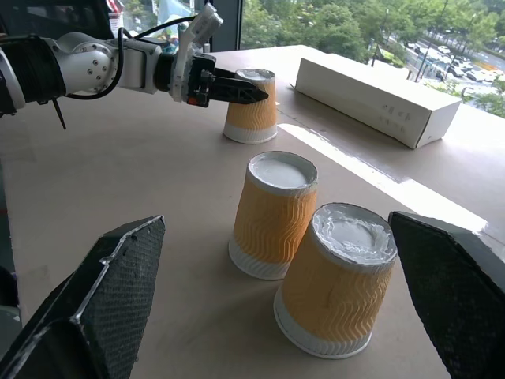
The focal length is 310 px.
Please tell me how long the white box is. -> 276 millimetres
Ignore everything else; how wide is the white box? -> 92 millimetres
